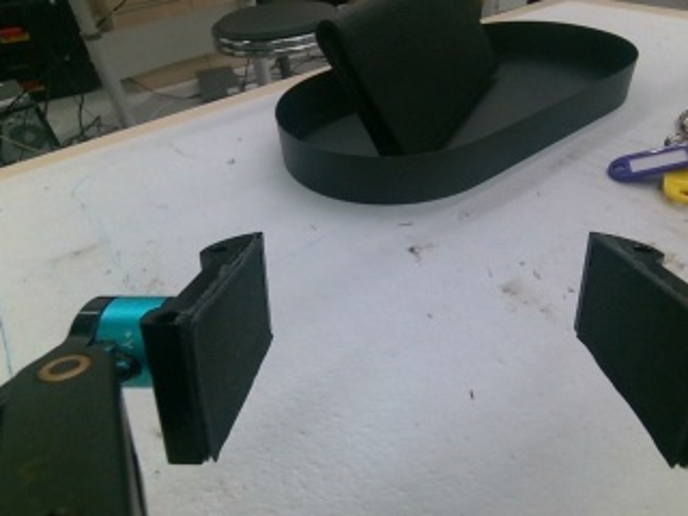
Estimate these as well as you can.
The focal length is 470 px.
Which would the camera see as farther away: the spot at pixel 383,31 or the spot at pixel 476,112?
The spot at pixel 476,112.
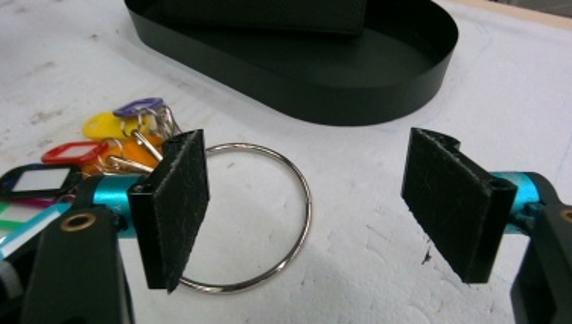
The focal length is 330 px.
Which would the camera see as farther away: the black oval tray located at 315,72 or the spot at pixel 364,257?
The black oval tray located at 315,72.
